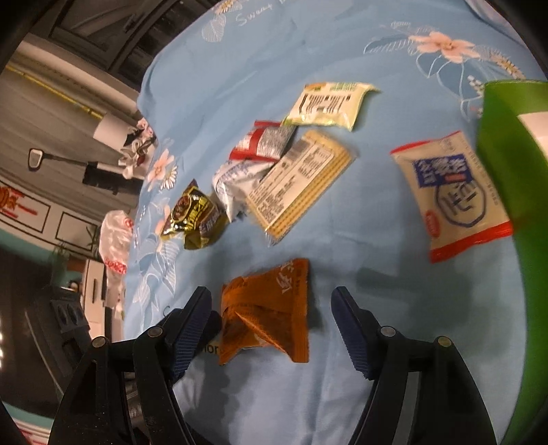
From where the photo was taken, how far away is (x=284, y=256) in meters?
0.179

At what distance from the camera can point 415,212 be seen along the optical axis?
0.125 m

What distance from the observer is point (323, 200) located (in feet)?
0.571

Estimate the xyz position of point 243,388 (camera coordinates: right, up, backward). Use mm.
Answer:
(-26, -139, -152)

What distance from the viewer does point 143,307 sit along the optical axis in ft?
0.948

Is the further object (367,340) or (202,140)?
(202,140)

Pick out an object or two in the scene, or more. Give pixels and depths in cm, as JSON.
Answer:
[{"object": "orange packet", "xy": [267, 312], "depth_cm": 13.1}]

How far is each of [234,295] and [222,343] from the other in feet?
0.144

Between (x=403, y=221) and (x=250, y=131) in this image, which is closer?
(x=403, y=221)

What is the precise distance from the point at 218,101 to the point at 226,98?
3.2 cm

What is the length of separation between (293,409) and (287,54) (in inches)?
19.94

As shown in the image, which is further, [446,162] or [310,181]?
[310,181]

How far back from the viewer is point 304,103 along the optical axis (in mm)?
191

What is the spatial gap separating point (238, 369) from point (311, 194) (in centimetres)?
16.9

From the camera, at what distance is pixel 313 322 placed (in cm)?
14.3

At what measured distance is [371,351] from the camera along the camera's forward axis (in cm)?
6.2

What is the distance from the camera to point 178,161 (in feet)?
1.127

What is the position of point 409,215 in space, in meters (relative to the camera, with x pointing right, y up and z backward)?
(0.097, 0.013, -0.127)
